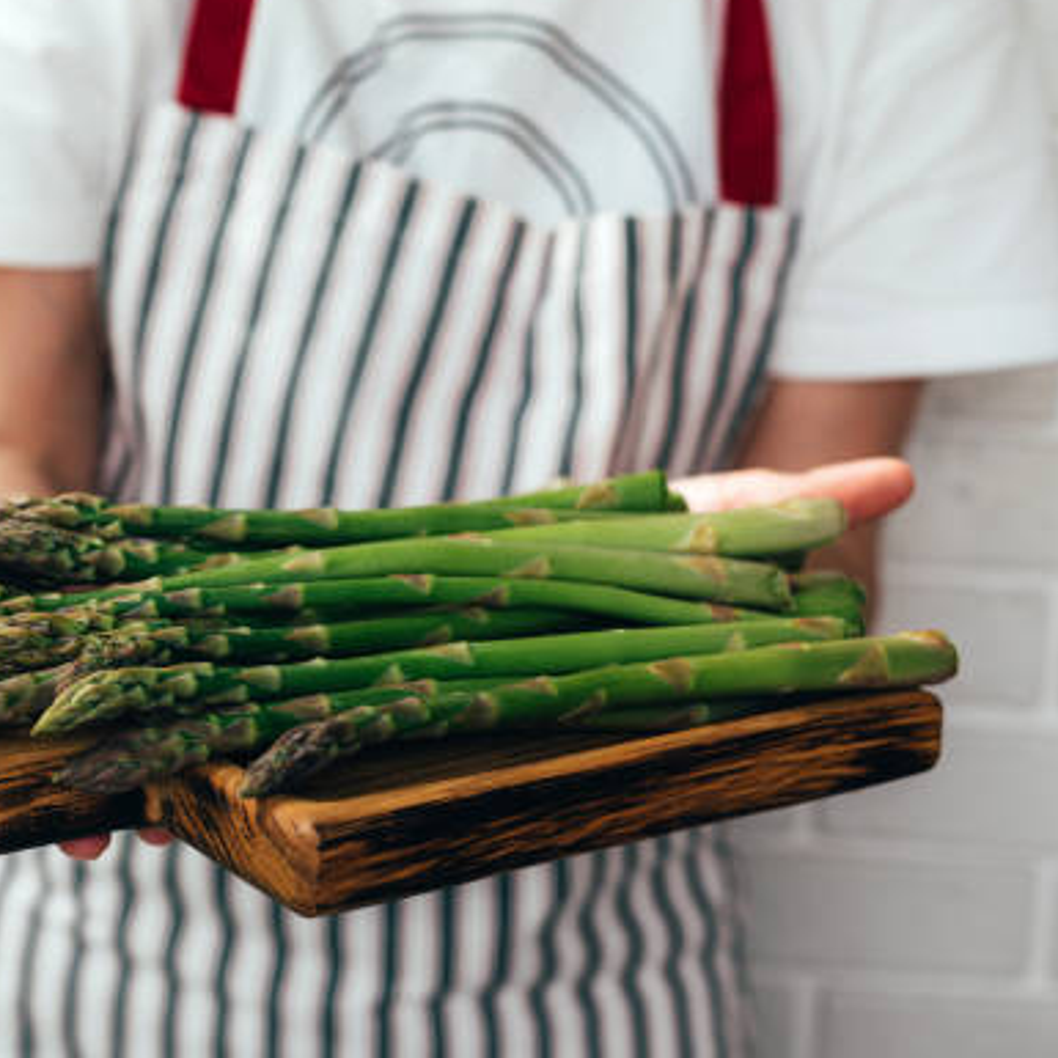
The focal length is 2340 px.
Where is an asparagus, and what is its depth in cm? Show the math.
Pixel: (408, 663)
Edges: (39, 718), (842, 625)
Apparent size = sqrt((842 - 39)^2 + (718 - 625)^2) = 808 px
Real size ≈ 17.8 cm
Distance from the camera = focal length * real size / apparent size = 2340 * 17.8 / 808 = 51.5 cm
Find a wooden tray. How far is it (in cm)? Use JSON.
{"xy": [432, 798], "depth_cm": 48.9}
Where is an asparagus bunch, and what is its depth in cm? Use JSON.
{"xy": [369, 622], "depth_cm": 53.1}
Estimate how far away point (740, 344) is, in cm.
74.1
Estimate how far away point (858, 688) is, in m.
0.555
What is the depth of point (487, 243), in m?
0.708
